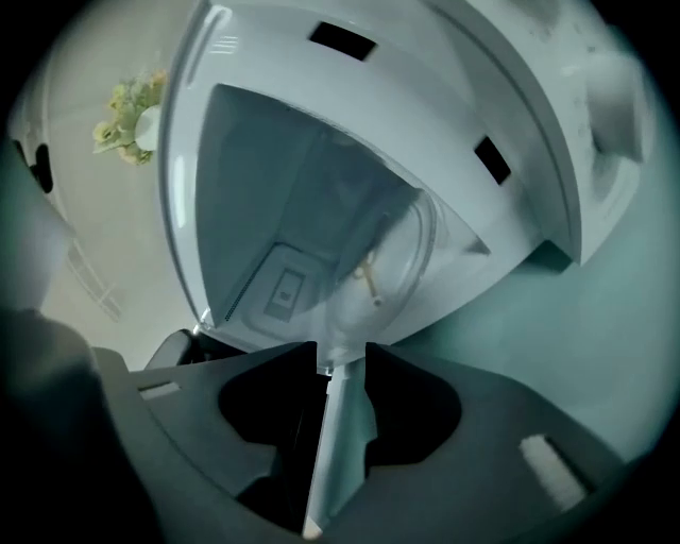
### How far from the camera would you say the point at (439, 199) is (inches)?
2.6in from the camera.

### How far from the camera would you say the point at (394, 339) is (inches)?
6.3in from the camera.

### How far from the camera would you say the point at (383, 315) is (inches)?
6.5in from the camera.

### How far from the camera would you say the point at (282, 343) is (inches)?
9.5in from the camera.

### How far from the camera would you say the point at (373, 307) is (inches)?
7.1in from the camera.

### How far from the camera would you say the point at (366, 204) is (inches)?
12.3in from the camera.

